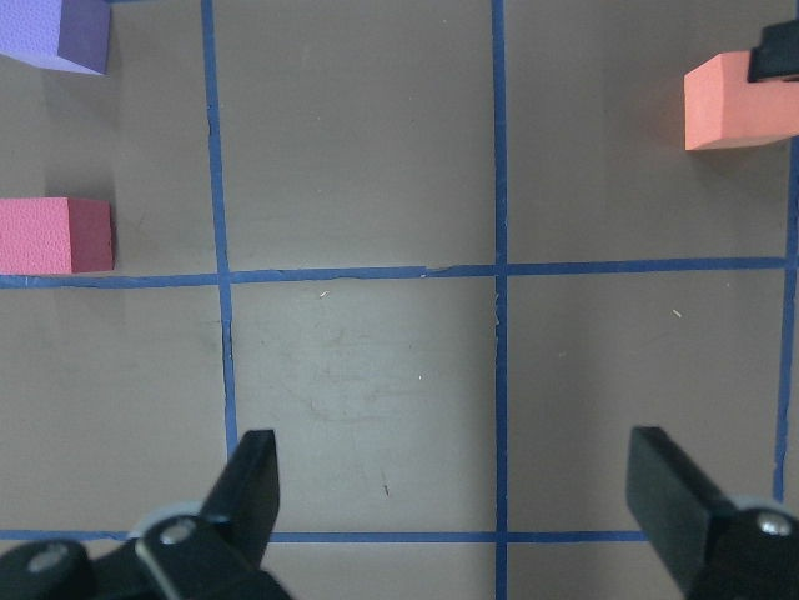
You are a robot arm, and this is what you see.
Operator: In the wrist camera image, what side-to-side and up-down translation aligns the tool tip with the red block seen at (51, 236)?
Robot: 29.5 cm to the left, 2.4 cm up
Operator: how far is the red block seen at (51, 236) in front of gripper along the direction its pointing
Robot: 29.6 cm
